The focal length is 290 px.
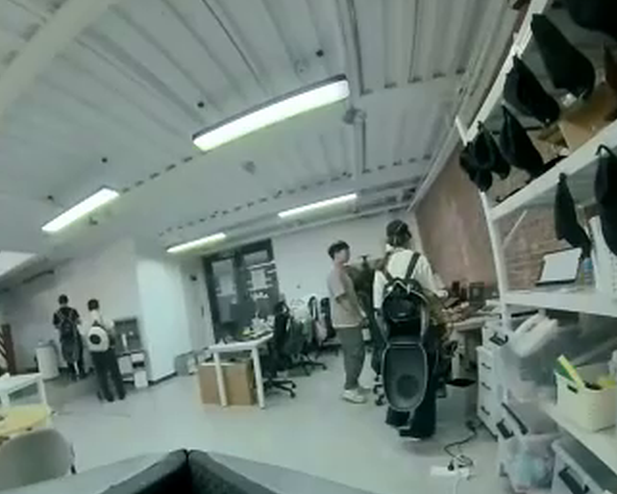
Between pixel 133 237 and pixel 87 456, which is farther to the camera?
pixel 133 237

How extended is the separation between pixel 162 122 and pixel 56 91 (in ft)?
3.084

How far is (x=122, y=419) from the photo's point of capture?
2.464 meters

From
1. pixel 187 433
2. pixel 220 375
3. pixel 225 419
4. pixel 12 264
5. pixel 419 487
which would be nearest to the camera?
pixel 419 487

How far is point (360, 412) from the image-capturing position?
103.12 inches

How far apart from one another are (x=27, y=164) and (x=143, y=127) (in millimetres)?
1211

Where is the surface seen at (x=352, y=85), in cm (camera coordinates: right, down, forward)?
(45.6, -141.8, 265.1)

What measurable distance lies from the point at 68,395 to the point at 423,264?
5.014m

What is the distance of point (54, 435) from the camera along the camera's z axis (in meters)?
0.690

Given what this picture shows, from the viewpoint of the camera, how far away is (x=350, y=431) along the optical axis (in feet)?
7.284

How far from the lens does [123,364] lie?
12.271 ft

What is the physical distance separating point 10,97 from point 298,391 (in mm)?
4023

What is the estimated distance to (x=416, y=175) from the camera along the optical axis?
471.1cm

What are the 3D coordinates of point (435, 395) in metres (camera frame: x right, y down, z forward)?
(1.004, 1.019, 2.070)

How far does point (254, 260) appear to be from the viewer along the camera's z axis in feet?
18.063

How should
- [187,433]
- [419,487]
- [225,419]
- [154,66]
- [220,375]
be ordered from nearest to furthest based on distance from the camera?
[419,487] < [154,66] < [187,433] < [225,419] < [220,375]

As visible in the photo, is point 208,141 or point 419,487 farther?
point 208,141

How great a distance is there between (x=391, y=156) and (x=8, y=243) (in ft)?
18.745

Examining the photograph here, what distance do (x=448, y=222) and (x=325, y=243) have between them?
2.232 metres

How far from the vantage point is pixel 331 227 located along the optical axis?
581.6cm

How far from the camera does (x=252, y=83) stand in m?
2.289

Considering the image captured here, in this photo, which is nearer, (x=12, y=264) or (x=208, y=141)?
(x=208, y=141)

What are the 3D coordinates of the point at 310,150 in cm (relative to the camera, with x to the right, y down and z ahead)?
(5.8, -115.8, 368.2)
